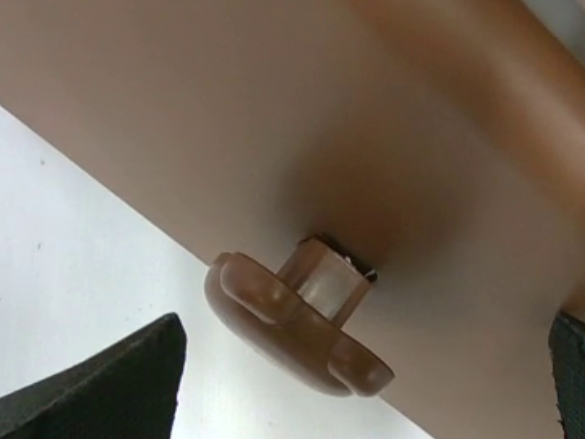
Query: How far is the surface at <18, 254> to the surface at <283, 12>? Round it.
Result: Roughly 0.25 m.
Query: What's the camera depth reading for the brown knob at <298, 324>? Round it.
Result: Roughly 0.14 m.
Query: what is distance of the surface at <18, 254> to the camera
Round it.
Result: Roughly 0.32 m.
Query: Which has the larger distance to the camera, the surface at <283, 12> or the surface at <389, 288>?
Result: The surface at <389, 288>.
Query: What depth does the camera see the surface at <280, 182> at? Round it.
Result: Roughly 0.16 m.
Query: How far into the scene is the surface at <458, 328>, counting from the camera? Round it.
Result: Roughly 0.16 m.
